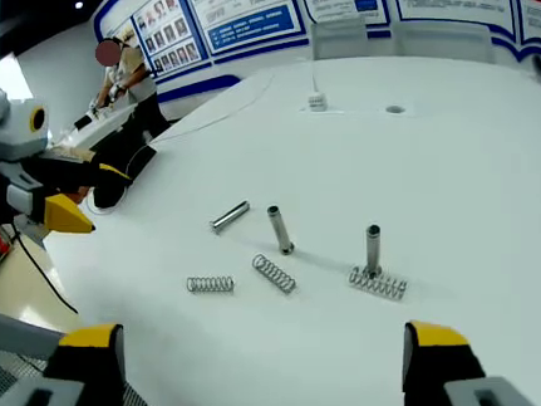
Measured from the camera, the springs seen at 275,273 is 0.254m away.
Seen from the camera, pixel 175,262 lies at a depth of 0.317m.
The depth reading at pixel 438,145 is 0.348m.
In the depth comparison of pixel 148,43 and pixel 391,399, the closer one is pixel 391,399.
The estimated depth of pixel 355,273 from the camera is 0.233m.
